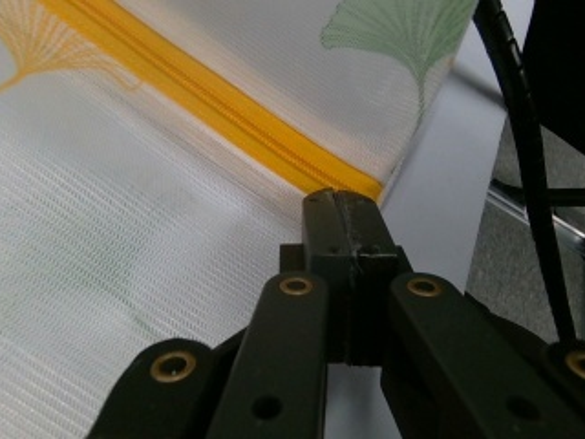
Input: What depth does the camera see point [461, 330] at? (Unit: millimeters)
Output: ~58 millimeters
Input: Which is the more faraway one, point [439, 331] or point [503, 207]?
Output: point [503, 207]
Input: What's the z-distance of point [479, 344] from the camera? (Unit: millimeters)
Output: ~55 millimeters
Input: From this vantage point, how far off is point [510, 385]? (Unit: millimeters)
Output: ~48 millimeters
